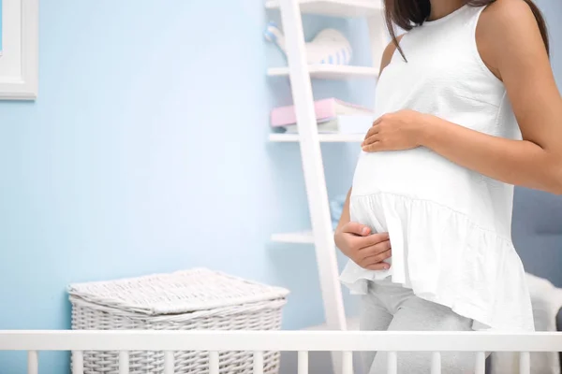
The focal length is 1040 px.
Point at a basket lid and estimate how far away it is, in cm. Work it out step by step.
Location: (175, 292)
Endpoints: (70, 294), (286, 290)
Span in the image = sqrt((286 - 70)**2 + (294 - 290)**2) = 216 px
True span ~ 59.2 cm
Depth = focal length * true span / span in the image = 1040 * 59.2 / 216 = 285.0 cm
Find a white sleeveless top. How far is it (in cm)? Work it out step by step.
Location: (445, 191)
Endpoints: (428, 22), (476, 328)
Span in the image = sqrt((476 - 428)**2 + (328 - 22)**2) = 310 px
True span ~ 57.8 cm
Depth = focal length * true span / span in the image = 1040 * 57.8 / 310 = 193.9 cm
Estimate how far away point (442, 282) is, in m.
1.887
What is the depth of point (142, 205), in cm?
312.0
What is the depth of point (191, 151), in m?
3.236
